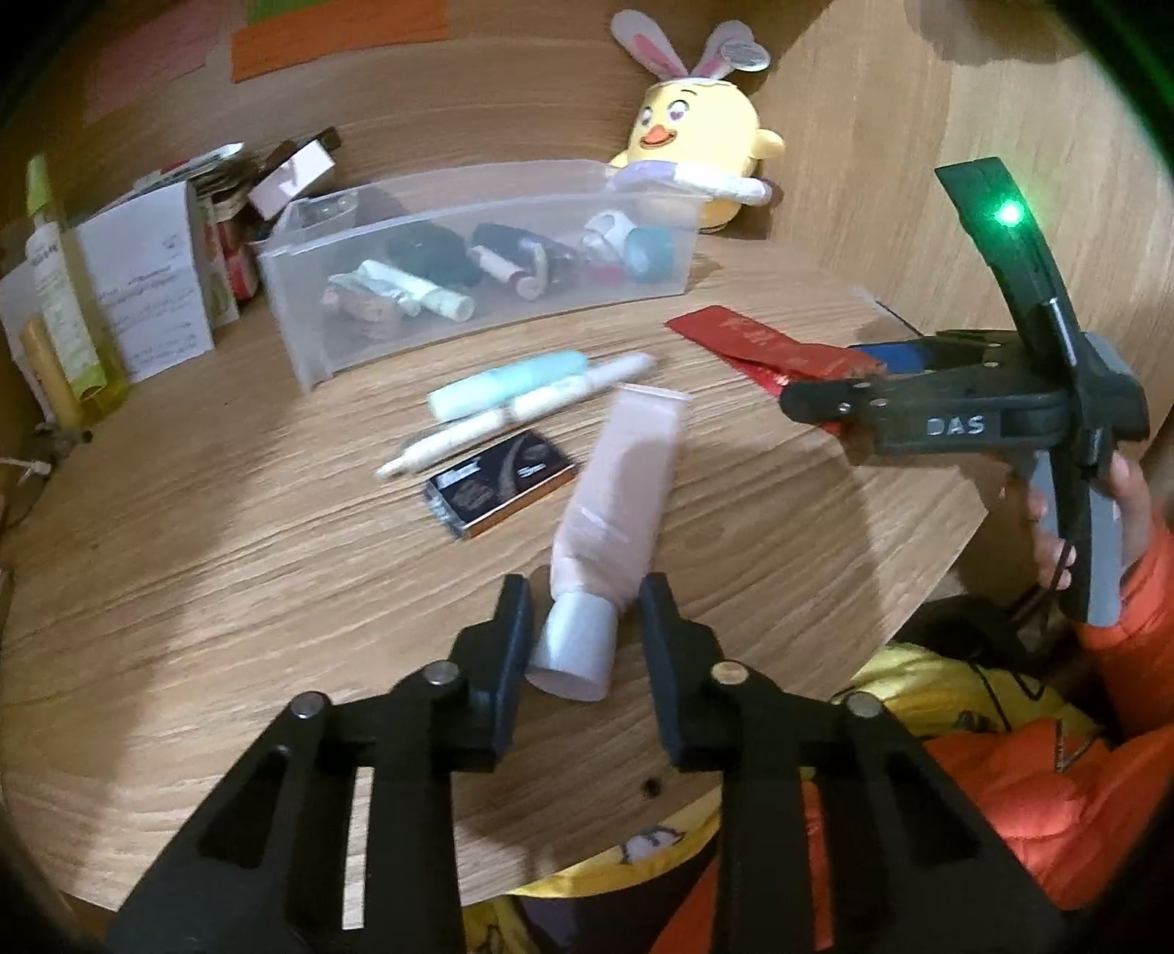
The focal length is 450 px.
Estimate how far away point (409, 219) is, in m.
0.17
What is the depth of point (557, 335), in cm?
24.4
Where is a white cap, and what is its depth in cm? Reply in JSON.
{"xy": [572, 657], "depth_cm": 10.0}
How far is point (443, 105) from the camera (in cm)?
31.5
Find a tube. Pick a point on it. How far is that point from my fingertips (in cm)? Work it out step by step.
Where the fingertips would meet: pixel (585, 594), depth ≈ 13.1 cm
Tube: pixel (605, 541), depth ≈ 13.5 cm
Forward = object depth - fingertip depth = 13.5 - 13.1 = 0.4 cm
Right of the fingertips ≈ 0.6 cm
Down from the fingertips ≈ -1.5 cm
Straight-line distance = sqrt(forward^2 + right^2 + down^2) = sqrt(0.4^2 + 0.6^2 + (-1.5)^2) = 1.7 cm
